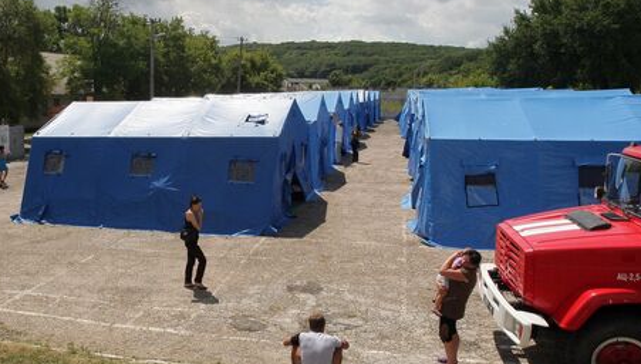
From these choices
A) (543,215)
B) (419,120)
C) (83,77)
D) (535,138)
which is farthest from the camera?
(83,77)

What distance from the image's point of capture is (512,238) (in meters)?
7.82

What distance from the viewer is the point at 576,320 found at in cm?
687

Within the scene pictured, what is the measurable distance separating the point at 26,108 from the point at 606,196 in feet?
110

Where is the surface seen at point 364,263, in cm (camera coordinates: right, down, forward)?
(89, 166, 1304)

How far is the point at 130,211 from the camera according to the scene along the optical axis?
54.4 feet

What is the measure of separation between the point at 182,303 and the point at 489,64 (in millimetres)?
54033

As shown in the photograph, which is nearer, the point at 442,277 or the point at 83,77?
the point at 442,277

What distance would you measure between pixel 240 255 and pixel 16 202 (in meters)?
9.65

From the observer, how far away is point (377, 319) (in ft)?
32.6

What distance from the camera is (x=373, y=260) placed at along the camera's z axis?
43.5ft

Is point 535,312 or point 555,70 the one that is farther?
point 555,70

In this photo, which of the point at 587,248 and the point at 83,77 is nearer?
the point at 587,248

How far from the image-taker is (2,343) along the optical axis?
25.9 feet

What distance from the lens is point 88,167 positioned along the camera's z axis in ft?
56.5

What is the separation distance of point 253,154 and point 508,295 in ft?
31.0

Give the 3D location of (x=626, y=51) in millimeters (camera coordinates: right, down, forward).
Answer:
(22607, -9616, 48669)

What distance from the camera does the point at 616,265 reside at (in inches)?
271

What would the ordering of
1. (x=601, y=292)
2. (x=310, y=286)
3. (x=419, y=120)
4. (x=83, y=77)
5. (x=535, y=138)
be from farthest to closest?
1. (x=83, y=77)
2. (x=419, y=120)
3. (x=535, y=138)
4. (x=310, y=286)
5. (x=601, y=292)

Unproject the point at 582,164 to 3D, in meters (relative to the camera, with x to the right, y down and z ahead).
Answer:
(5.82, -0.39, 14.54)

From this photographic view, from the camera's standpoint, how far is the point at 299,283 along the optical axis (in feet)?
38.4

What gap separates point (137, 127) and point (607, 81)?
42.0 m

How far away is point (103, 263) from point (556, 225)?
29.3ft
